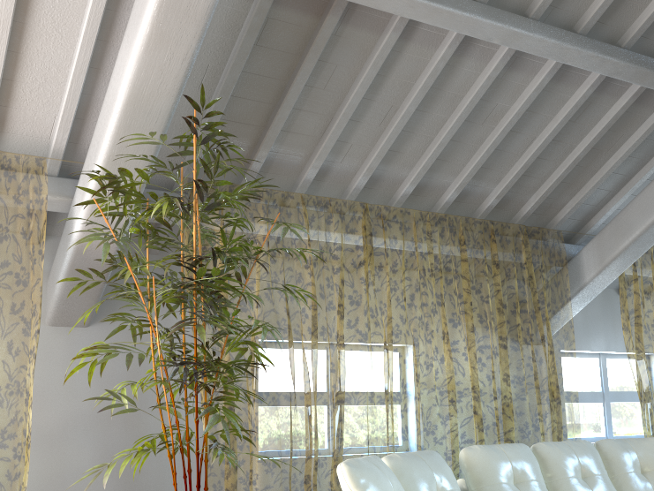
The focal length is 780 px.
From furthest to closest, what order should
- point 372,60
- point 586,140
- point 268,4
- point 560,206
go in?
point 560,206
point 586,140
point 372,60
point 268,4

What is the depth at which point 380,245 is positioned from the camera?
11090mm

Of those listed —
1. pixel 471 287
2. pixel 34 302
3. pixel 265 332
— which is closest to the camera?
pixel 265 332

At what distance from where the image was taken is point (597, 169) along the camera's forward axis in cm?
655

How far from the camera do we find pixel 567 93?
225 inches

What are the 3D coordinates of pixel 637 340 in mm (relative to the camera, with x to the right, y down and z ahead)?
(6816, 2081, 16852)

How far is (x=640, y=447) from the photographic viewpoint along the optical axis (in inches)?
169

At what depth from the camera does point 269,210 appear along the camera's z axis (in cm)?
1092

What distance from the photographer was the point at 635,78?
5349mm

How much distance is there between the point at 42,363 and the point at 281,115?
7.76ft

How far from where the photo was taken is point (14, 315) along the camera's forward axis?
433 inches

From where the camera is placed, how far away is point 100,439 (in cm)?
553

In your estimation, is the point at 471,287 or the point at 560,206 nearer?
the point at 560,206

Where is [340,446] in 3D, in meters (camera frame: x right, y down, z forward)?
(0.23, 3.40, 13.20)

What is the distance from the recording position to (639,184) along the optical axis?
22.1 feet

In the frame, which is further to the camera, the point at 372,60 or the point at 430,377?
the point at 430,377

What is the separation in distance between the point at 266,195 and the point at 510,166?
5359 millimetres

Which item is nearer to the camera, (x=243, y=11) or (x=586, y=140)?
(x=243, y=11)

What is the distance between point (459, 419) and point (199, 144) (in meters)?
7.59

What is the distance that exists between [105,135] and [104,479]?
185 cm

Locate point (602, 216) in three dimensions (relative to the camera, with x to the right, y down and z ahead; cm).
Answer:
(251, -26, 703)

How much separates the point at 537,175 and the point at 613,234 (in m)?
0.91

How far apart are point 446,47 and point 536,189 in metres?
2.02
